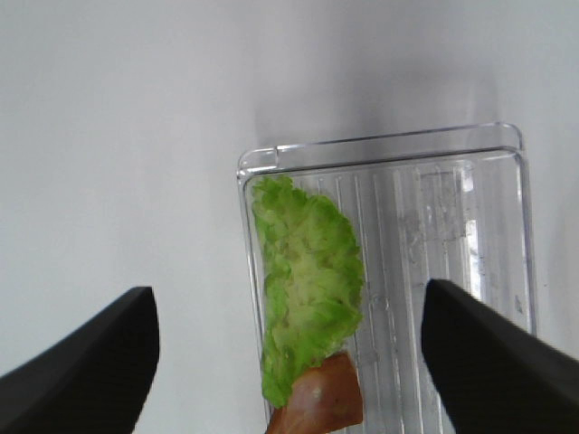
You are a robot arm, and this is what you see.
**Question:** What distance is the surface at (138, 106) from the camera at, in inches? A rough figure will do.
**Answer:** 10 in

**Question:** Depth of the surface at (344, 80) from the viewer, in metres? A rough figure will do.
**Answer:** 0.25 m

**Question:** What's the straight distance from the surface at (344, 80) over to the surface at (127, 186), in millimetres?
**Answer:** 142 mm

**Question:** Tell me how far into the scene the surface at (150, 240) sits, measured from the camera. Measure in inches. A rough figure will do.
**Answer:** 11 in

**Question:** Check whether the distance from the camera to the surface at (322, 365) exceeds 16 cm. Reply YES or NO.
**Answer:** YES

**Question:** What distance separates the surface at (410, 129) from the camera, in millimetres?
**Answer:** 255 mm

